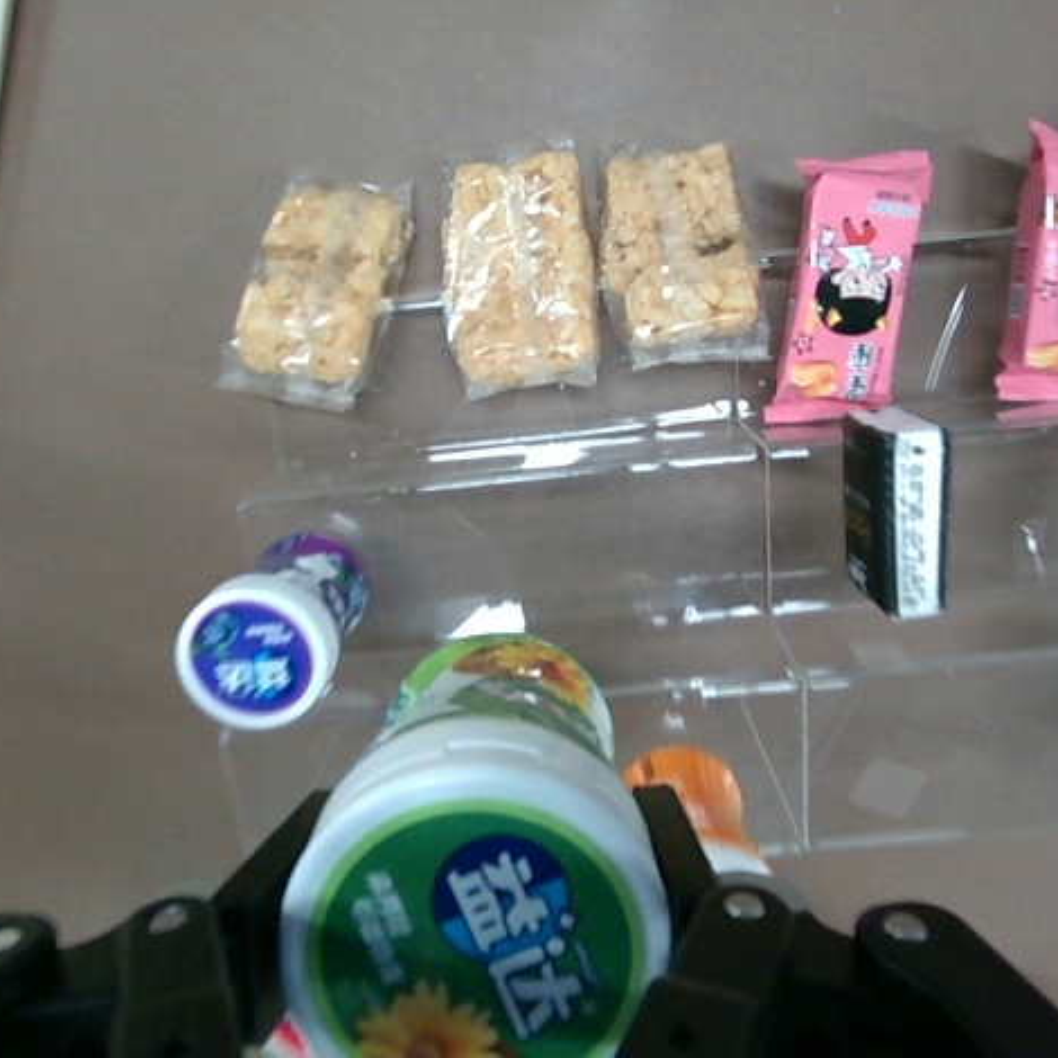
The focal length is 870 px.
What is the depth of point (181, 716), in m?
0.50
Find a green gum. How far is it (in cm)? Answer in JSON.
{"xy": [478, 888], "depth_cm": 11.6}
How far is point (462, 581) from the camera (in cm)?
47.9
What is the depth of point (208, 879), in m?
0.53
